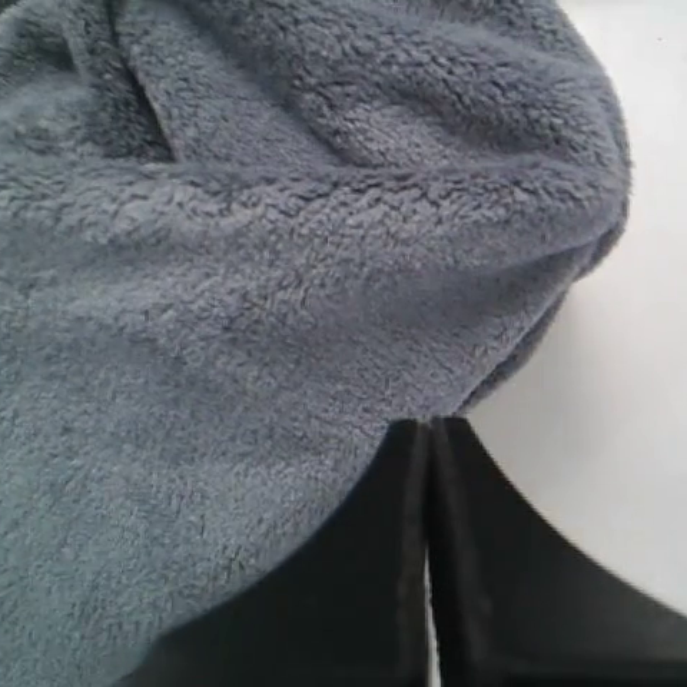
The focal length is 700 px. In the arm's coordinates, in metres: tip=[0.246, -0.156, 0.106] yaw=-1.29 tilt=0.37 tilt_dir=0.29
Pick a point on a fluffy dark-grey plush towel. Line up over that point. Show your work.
Fluffy dark-grey plush towel: at (274, 228)
Going straight down, the gripper lands at: (428, 405)
Gap right in the image ≈ -0.031 m
Gap up in the image ≈ 0.048 m
Image right, in the arm's axes = (cos(yaw), sin(yaw)) = (cos(-1.29), sin(-1.29)) = (0.277, -0.961)
Image up, in the arm's axes = (-sin(yaw), cos(yaw)) = (0.961, 0.277)
Move = gap right · image right + gap up · image up = -0.031 · (0.277, -0.961) + 0.048 · (0.961, 0.277) = (0.038, 0.043) m
New position = tip + move = (0.246, -0.156) + (0.038, 0.043) = (0.284, -0.113) m
Distance to move = √(0.038² + 0.043²) = 0.057 m
Already lined up (within 0.02 m)? 0.057 ≥ 0.02, so no
